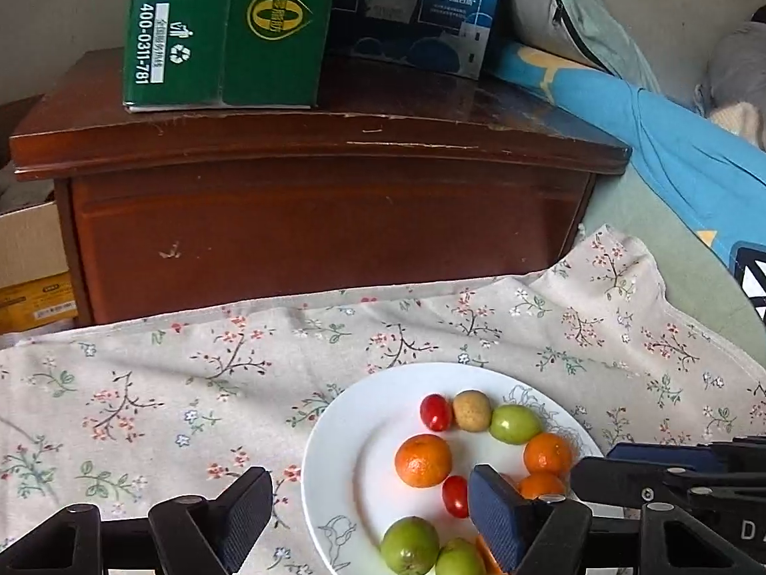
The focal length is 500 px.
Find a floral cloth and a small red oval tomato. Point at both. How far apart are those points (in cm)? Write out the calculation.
Floral cloth: pixel (125, 418), depth: about 29.2 cm
Small red oval tomato: pixel (451, 484), depth: about 27.8 cm
Offset in the image plane: about 20.8 cm
Depth offset = 29.2 - 27.8 = 1.4 cm
Straight-line distance = sqrt(offset in the image plane^2 + depth offset^2) = sqrt(20.8^2 + 1.4^2) = 20.8 cm
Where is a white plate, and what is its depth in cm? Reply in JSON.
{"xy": [355, 496], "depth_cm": 27.5}
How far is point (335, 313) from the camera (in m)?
0.386
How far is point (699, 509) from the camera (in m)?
0.125
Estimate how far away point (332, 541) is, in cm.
24.4
